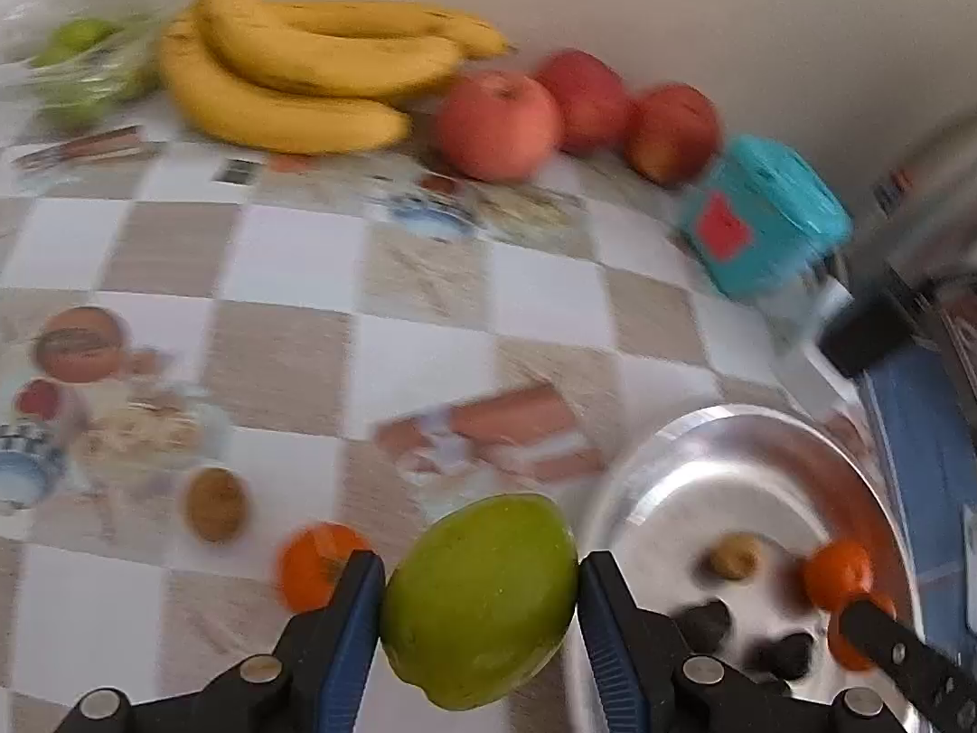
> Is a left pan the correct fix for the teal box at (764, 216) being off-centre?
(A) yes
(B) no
(B)
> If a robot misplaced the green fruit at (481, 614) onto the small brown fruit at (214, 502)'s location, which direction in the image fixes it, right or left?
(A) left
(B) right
(B)
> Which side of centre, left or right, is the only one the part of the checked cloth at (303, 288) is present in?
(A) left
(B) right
(A)
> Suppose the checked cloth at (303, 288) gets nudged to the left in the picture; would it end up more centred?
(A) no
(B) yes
(A)
